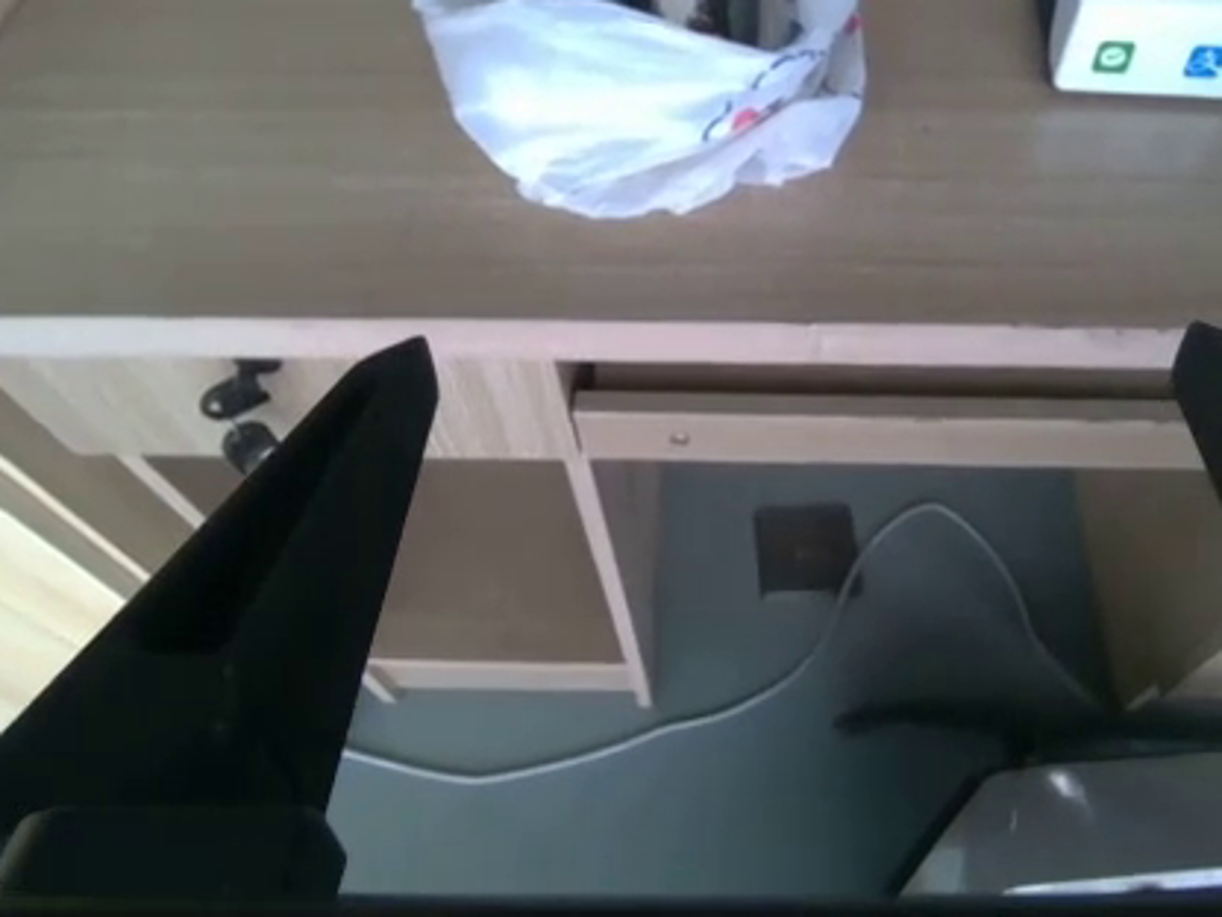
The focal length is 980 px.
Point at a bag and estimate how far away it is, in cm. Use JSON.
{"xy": [630, 113], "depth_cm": 40.1}
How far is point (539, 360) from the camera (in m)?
0.458
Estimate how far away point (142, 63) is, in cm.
50.4
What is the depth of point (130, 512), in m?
0.633
